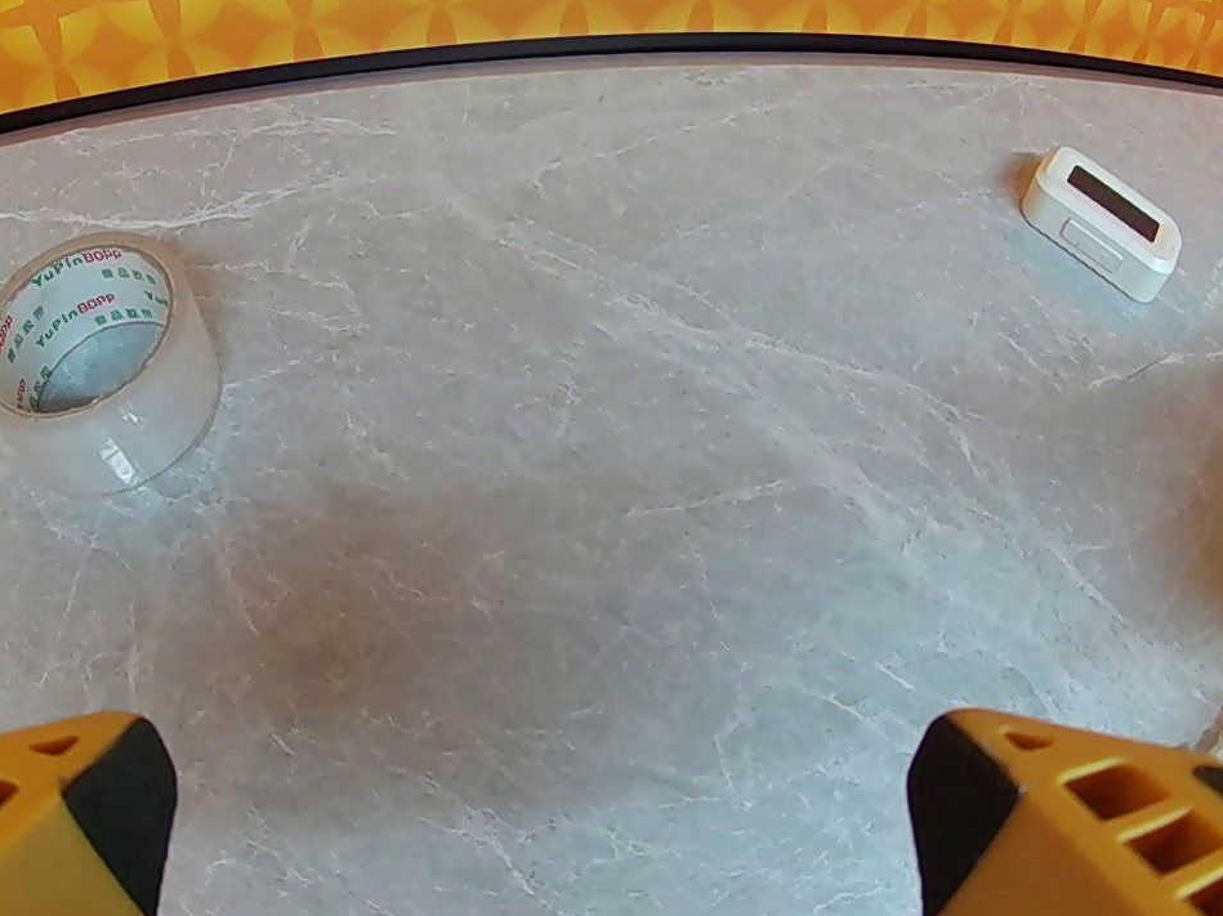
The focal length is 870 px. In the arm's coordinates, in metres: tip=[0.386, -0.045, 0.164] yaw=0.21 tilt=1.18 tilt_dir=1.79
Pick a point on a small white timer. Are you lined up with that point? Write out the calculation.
Small white timer: at (1103, 222)
Where the gripper would land if it went straight down: (494, 860)
Error right in the image ~ 0.297 m
Error up in the image ~ 0.233 m
Image right, in the arm's axes = (cos(yaw), sin(yaw)) = (cos(0.21), sin(0.21)) = (0.978, 0.208)
Image up, in the arm's axes = (-sin(yaw), cos(yaw)) = (-0.208, 0.978)
Move = error right * image right + error up * image up = 0.297 * (0.978, 0.208) + 0.233 * (-0.208, 0.978) = (0.242, 0.290) m
Target = tip + move = (0.386, -0.045) + (0.242, 0.290) = (0.628, 0.245) m
Length of the move = sqrt(0.242**2 + 0.290**2) = 0.378 m
Lined up (within 0.02 m)? 0.378 >= 0.02, so no
